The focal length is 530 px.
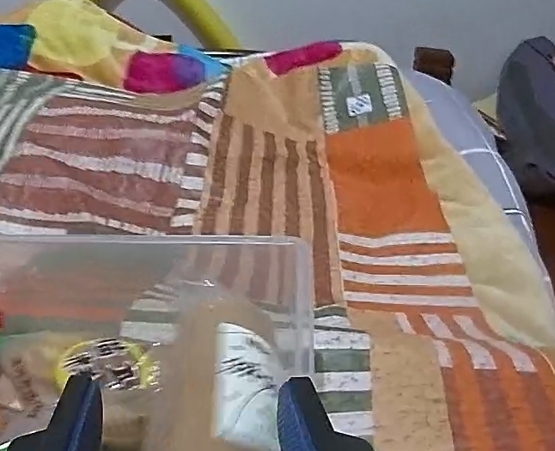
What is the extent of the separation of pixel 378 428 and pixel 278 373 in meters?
0.086

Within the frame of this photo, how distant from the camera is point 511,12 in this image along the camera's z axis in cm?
135.8

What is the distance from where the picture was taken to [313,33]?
56.19 inches

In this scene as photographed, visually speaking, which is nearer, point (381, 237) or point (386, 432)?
point (386, 432)

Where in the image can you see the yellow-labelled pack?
[107,357]

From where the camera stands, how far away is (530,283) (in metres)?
0.392

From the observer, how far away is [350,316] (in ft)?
0.993

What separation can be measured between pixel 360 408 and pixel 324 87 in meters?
0.430

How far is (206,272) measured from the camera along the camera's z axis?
0.665 feet

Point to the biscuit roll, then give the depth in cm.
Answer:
(210, 435), 12.0 cm

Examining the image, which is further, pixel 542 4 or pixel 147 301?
pixel 542 4

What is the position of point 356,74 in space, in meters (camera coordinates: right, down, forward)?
(0.091, -0.169, 0.577)

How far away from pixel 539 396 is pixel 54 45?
27.67 inches

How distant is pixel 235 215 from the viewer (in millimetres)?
456

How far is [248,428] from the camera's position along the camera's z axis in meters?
0.123

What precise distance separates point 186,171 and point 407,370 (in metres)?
0.313

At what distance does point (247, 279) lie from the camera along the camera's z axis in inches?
7.89

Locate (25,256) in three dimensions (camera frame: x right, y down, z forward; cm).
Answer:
(-10.5, 1.2, 20.4)

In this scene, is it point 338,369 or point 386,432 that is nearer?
point 386,432
